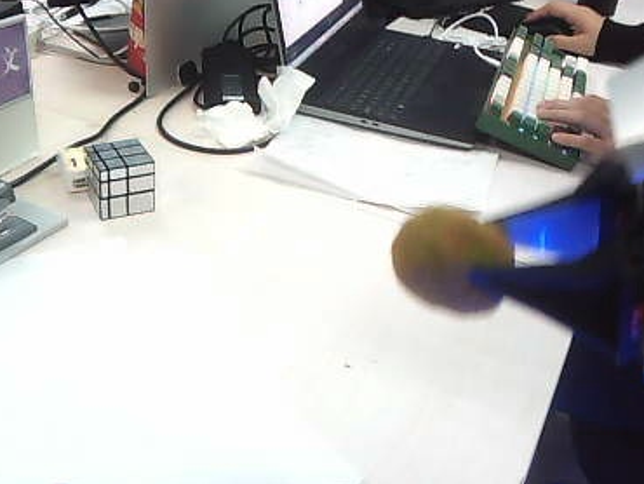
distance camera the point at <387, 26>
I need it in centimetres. 138.3
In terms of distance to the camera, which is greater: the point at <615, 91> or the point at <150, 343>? point at <150, 343>
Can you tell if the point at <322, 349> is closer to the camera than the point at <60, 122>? yes
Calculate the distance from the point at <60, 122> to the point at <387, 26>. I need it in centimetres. 65.4
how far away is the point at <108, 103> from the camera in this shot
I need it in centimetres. 101.6
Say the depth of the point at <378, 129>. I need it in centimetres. 101.3
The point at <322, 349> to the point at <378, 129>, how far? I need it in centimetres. 42.6
